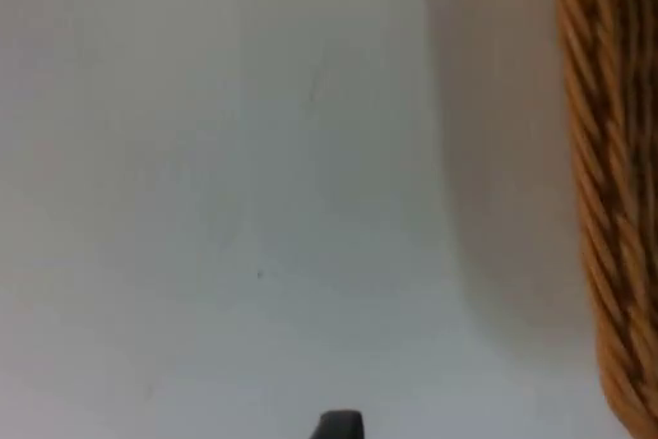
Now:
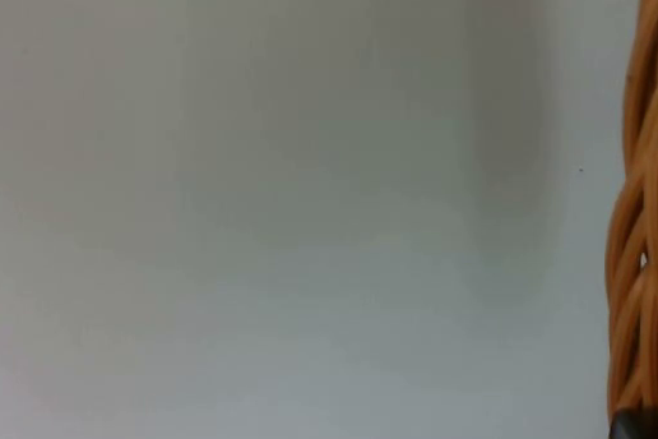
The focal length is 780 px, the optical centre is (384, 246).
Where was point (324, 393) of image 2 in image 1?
out of view
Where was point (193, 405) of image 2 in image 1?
out of view
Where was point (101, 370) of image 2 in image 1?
out of view
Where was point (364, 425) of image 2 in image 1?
out of view
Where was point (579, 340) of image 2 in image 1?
out of view
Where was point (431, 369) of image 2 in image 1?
out of view
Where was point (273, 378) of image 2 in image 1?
out of view
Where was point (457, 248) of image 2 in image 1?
out of view
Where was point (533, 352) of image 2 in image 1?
out of view
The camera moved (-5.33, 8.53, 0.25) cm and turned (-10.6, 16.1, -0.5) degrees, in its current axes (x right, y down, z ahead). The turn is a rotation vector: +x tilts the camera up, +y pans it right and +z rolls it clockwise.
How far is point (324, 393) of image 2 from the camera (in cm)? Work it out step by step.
Match in image 1: out of view, so can't triangulate
Estimated depth ≈ 28.6 cm
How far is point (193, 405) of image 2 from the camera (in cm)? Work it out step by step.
Match in image 1: out of view, so can't triangulate
Estimated depth ≈ 26.4 cm
